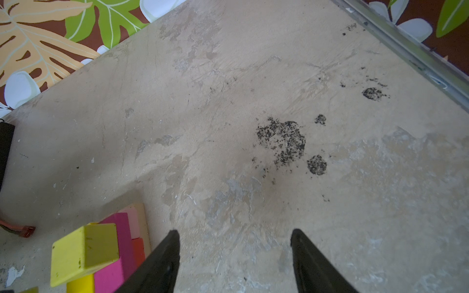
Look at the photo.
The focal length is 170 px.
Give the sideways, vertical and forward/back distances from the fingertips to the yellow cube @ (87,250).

10.8 centimeters to the left, 3.3 centimeters down and 1.6 centimeters forward

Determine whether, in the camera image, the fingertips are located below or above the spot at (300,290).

above

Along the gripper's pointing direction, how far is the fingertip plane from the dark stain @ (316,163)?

approx. 8.1 centimeters

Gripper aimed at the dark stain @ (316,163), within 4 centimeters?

no

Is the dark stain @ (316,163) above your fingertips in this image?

yes

